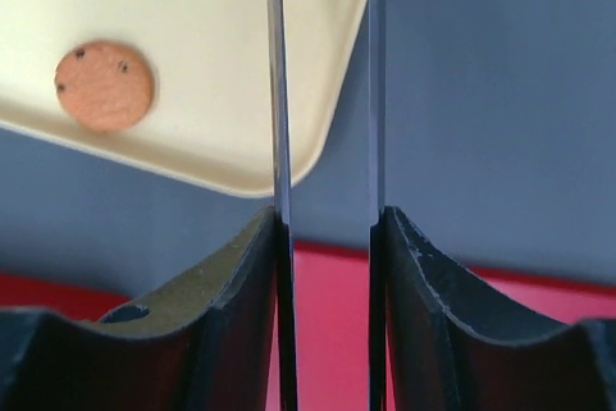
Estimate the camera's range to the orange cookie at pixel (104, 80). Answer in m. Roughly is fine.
approx. 0.22 m
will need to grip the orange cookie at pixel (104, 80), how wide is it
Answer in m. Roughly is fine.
approx. 0.04 m
